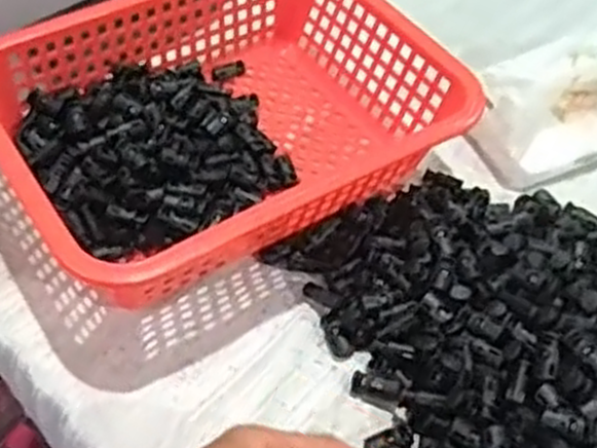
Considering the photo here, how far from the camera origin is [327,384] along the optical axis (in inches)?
19.05

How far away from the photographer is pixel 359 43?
1.978 ft

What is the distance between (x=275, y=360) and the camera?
0.49m

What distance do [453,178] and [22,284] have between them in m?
0.30

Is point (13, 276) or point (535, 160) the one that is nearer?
point (13, 276)

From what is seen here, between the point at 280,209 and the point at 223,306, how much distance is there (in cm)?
8.2

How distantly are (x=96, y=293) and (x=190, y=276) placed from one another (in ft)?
0.20

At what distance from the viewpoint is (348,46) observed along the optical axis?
611 millimetres

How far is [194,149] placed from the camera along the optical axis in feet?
1.79

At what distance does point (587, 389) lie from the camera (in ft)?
1.47

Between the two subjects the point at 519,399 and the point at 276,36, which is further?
the point at 276,36

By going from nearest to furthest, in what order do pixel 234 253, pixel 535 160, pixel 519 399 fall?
pixel 519 399, pixel 234 253, pixel 535 160

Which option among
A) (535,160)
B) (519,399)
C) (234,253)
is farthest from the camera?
(535,160)

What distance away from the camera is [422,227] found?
528mm

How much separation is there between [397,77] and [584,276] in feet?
0.60

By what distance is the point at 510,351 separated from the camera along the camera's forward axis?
18.78 inches

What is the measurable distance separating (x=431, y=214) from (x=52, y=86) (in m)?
0.27

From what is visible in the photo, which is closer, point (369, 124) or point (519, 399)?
point (519, 399)

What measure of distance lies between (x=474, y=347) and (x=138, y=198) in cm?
22.0

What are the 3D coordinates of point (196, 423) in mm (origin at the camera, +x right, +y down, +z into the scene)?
(-57, 111, 459)

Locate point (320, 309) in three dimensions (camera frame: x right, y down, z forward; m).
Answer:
(0.012, 0.052, 0.509)

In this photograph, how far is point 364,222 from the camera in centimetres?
53.5

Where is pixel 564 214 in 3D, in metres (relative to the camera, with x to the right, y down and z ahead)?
(0.175, -0.007, 0.565)
